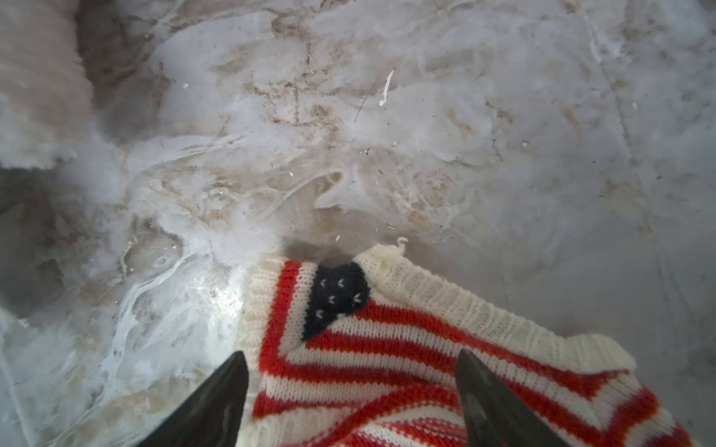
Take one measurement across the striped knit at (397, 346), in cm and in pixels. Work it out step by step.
Physical size ≈ 16.9 cm
Edge pixels: (240, 346), (618, 346)
Apparent size = 618 − 240 = 378 px
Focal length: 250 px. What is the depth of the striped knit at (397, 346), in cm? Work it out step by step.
Depth = focal length × physical size / apparent size = 250 × 16.9 / 378 = 11.2 cm
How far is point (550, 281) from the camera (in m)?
0.123
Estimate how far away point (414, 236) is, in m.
0.128
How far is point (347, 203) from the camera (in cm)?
13.1
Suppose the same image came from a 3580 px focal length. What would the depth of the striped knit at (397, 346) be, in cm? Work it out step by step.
Depth = focal length × physical size / apparent size = 3580 × 16.9 / 378 = 160.1 cm
